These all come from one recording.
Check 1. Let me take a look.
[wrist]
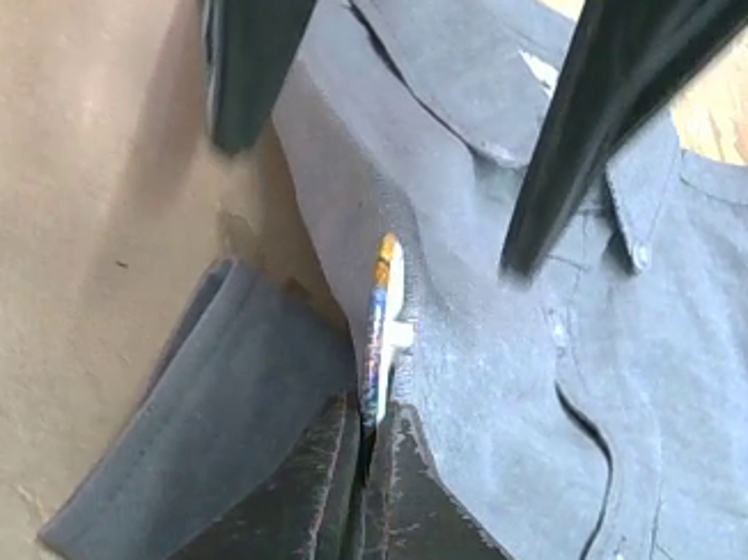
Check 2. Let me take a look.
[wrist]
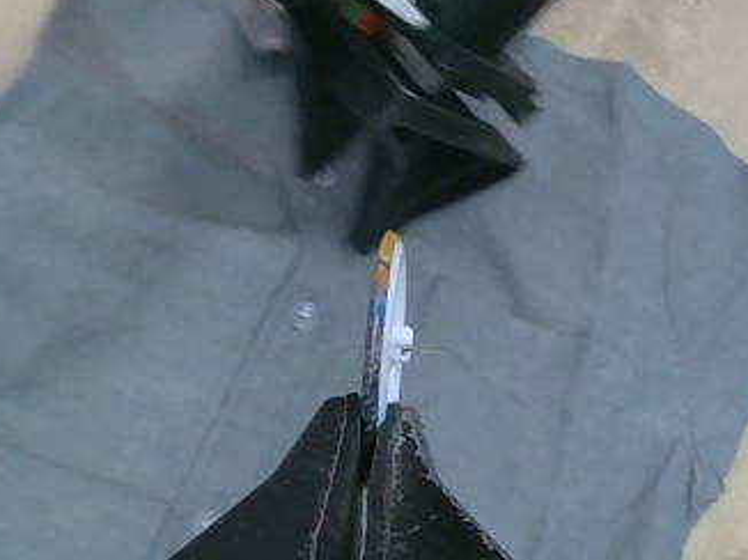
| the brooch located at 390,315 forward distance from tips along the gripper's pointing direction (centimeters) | 1.2 |
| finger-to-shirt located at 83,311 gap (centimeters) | 24.5 |
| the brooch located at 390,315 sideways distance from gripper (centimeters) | right by 0.4 |
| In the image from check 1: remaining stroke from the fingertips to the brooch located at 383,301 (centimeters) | 0.9 |
